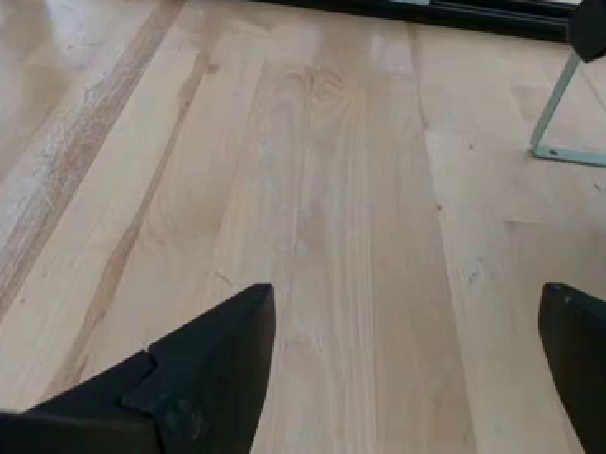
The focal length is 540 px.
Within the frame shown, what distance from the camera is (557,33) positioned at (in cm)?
56.7

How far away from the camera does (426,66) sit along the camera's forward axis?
19.68 inches

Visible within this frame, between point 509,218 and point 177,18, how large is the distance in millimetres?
360

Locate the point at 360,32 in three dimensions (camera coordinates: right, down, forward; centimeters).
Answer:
(5.9, -19.7, 53.9)

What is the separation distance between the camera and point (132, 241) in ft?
1.042

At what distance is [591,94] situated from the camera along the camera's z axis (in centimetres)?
49.2

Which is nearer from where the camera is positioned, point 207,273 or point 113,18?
point 207,273

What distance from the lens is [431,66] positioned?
1.643 feet

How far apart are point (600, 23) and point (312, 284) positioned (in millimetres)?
189

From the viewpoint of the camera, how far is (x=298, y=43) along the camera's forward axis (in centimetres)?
50.8

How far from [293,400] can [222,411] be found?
18.4cm

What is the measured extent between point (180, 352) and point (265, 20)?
0.509 m

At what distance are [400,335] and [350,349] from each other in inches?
1.12

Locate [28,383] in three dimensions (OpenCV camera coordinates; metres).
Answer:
(-0.121, 0.070, 0.253)

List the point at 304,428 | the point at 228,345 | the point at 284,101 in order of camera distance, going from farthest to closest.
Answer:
1. the point at 284,101
2. the point at 304,428
3. the point at 228,345

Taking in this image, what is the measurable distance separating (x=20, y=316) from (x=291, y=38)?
349mm

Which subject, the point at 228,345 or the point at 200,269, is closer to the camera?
the point at 228,345

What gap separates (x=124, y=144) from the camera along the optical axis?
0.380 meters

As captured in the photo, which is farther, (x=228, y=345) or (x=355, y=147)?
(x=355, y=147)

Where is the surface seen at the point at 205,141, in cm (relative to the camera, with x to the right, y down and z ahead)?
(-6.8, -6.1, 38.9)

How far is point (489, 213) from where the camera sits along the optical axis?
0.359 meters

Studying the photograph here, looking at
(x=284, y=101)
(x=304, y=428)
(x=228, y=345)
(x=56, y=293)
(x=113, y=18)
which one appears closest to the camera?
(x=228, y=345)

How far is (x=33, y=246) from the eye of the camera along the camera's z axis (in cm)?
31.0
